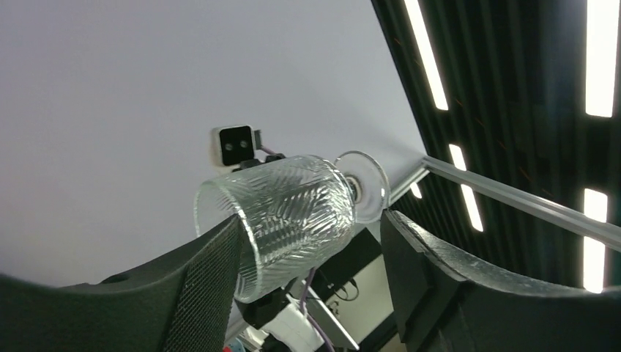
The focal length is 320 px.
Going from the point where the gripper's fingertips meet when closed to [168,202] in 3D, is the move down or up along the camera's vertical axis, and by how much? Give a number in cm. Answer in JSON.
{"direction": "down", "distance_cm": 3.6}

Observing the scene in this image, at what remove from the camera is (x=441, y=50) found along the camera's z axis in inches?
87.78

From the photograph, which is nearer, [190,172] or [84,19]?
[84,19]

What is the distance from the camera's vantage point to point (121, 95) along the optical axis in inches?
22.48

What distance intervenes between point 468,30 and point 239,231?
2.22m

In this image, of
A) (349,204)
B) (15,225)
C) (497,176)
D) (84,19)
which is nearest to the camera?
(349,204)

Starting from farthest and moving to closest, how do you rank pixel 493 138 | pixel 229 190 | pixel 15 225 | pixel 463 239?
pixel 463 239 > pixel 493 138 > pixel 15 225 > pixel 229 190

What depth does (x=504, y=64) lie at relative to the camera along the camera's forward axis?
1884mm

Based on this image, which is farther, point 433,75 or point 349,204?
point 433,75

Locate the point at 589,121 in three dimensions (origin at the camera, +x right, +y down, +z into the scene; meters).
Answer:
(1.458, -0.291, 1.663)

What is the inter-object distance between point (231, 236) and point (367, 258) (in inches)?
37.53

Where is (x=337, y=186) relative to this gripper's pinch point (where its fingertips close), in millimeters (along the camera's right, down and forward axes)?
(14, -13, 45)

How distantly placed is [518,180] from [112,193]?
2594mm

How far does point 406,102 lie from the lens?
2.814ft

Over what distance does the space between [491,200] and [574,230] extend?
245.1 centimetres

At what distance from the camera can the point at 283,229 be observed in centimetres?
17.0

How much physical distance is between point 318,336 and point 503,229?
299.2 cm

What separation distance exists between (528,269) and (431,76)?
2120 mm

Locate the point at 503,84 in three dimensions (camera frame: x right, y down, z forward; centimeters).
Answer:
(117.5, -57.1, 196.2)

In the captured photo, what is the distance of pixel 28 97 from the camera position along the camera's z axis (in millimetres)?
515

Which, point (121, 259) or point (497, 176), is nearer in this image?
point (121, 259)

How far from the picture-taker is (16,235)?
0.57 metres

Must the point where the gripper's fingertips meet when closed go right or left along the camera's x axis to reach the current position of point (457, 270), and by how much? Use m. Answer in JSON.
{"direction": "right", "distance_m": 0.035}

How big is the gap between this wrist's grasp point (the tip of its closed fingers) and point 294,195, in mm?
34

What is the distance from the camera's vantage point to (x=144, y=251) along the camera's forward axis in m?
0.68

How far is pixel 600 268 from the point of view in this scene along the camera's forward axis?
7.363ft

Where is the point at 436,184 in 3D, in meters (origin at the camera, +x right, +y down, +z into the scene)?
(1.330, 0.092, 3.489)
